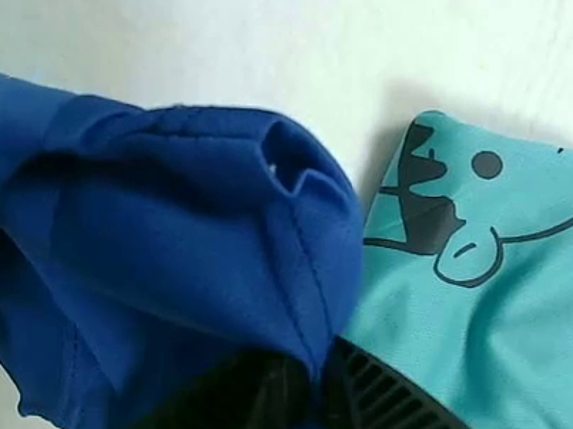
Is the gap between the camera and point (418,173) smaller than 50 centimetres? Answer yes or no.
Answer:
yes
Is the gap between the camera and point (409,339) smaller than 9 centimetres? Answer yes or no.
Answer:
no
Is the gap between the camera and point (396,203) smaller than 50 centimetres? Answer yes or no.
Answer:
yes
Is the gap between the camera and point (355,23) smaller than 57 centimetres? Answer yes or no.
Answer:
yes
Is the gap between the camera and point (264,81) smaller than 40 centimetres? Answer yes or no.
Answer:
yes
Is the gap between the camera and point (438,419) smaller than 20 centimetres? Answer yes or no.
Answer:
yes
